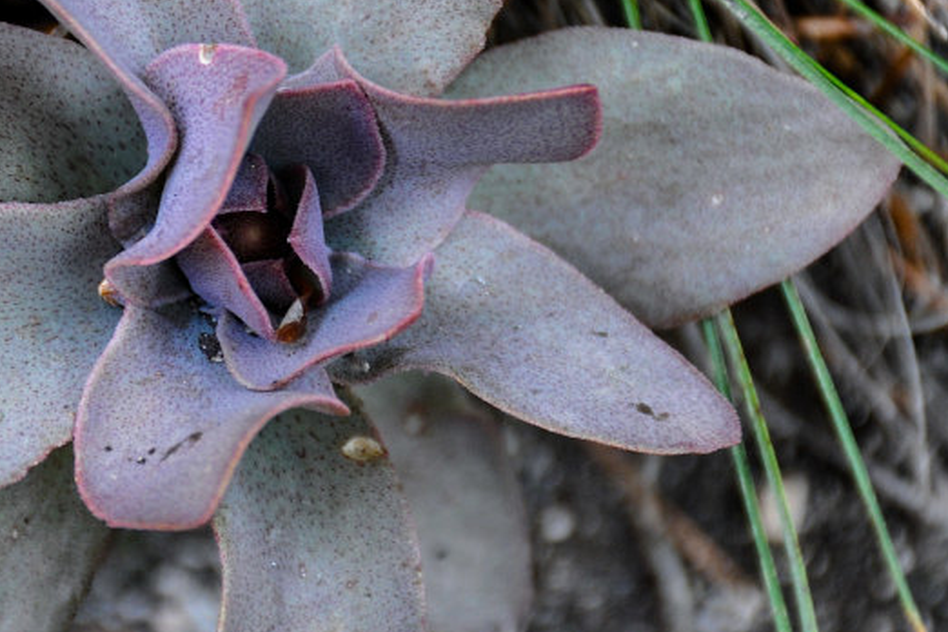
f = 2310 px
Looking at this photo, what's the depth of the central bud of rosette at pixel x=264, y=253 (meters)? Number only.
0.277

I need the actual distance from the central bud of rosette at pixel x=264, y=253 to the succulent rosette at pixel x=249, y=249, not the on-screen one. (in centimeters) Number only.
0.2

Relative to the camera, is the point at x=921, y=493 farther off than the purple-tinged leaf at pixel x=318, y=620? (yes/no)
Yes

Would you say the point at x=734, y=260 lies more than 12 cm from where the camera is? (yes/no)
Yes

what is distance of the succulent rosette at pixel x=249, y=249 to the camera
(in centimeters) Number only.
27.6

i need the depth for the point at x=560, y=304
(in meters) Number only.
0.274

